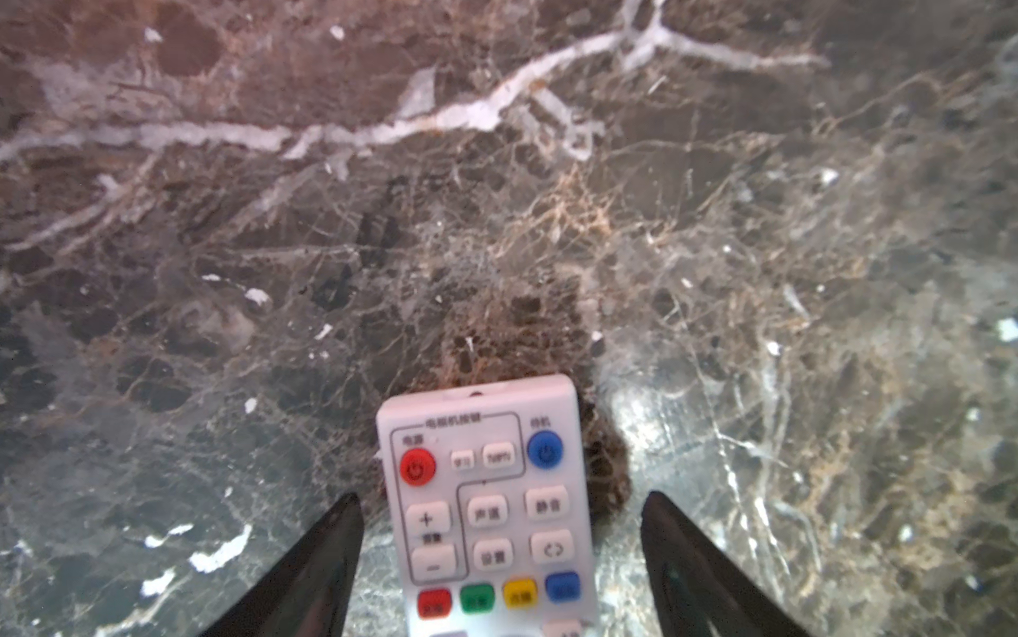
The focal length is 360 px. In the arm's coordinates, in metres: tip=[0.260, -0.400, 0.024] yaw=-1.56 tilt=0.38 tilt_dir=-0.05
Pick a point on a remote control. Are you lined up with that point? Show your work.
Remote control: at (482, 447)
Going straight down, the gripper lands at: (495, 514)
Offset right in the image ~ -0.004 m
Offset up in the image ~ 0.019 m
Image right, in the arm's axes = (cos(yaw), sin(yaw)) = (cos(-1.56), sin(-1.56)) = (0.011, -1.000)
Image up, in the arm's axes = (-sin(yaw), cos(yaw)) = (1.000, 0.011)
Move = offset right * image right + offset up * image up = -0.004 * (0.011, -1.000) + 0.019 * (1.000, 0.011) = (0.019, 0.004) m
New position = tip + move = (0.260, -0.400) + (0.019, 0.004) = (0.279, -0.396) m
Distance to move = sqrt(0.019**2 + 0.004**2) = 0.019 m
Lined up (within 0.02 m)? 0.019 < 0.02, so yes
